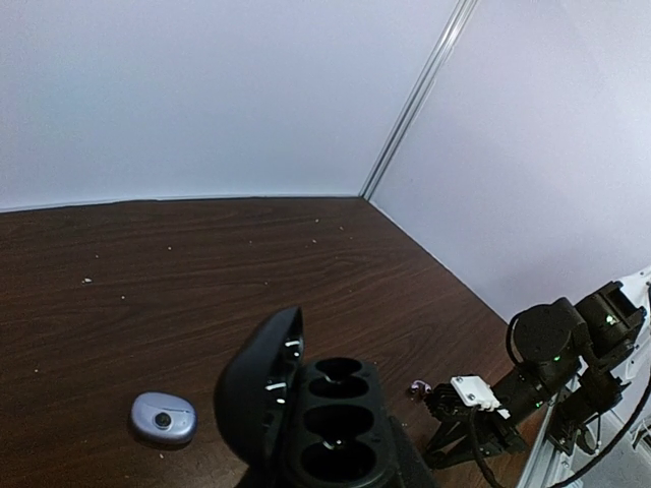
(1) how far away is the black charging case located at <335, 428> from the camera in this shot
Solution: approx. 8.0 centimetres
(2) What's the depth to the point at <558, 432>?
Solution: approx. 45.9 centimetres
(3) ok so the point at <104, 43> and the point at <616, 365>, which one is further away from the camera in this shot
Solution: the point at <104, 43>
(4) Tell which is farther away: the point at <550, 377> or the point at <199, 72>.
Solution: the point at <199, 72>
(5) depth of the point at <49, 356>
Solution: approx. 25.4 centimetres
